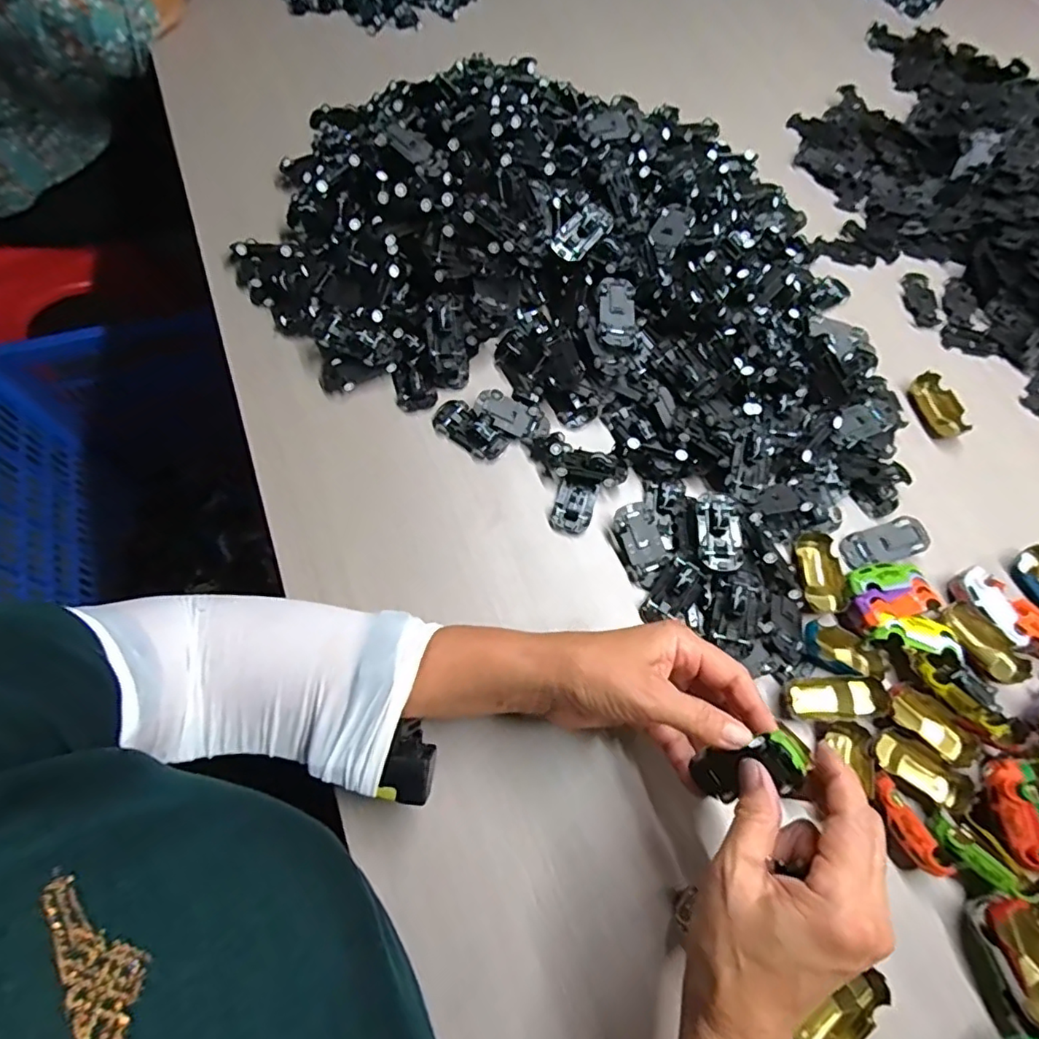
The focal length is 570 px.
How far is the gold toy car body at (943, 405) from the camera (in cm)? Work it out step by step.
Opposite edges: (918, 375), (957, 437)
Real size ≈ 6.8 cm
Apparent size = √((957 - 918)² + (437 - 375)²) = 73 px
Depth = focal length · real size / apparent size = 570 · 6.8 / 73 = 53.1 cm
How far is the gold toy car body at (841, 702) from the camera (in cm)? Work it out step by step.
Opposite edges: (782, 699), (889, 699)
Real size ≈ 7.5 cm
Apparent size = 889 - 782 = 107 px
Depth = focal length · real size / apparent size = 570 · 7.5 / 107 = 40.0 cm
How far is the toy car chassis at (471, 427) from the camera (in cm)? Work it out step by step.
Opposite edges: (438, 408), (502, 452)
Real size ≈ 6.5 cm
Apparent size = √((502 - 438)² + (452 - 408)²) = 78 px
Depth = focal length · real size / apparent size = 570 · 6.5 / 78 = 47.5 cm
